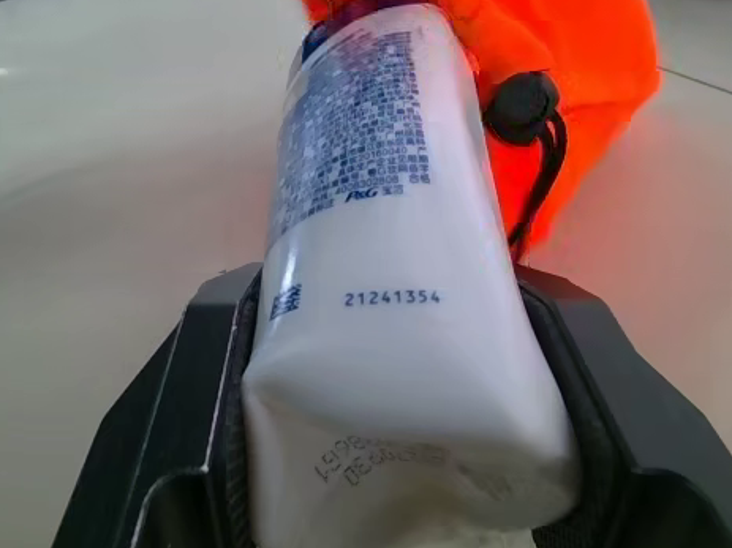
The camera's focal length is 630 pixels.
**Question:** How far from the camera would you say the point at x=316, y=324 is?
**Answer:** The point at x=316, y=324 sits about 63 mm away.

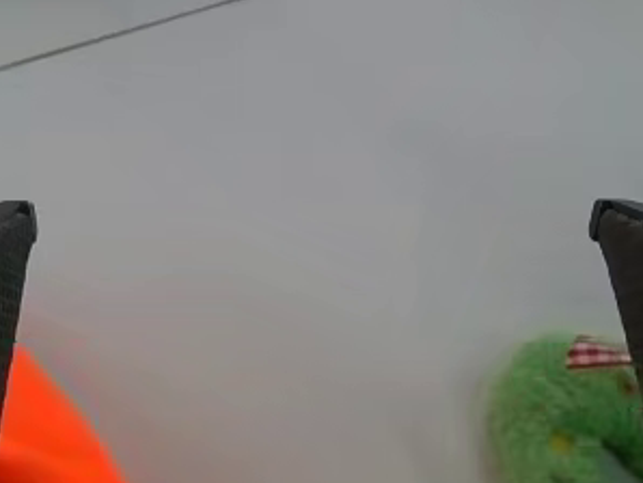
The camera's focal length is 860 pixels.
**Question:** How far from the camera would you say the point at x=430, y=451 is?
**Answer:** The point at x=430, y=451 sits about 206 mm away.

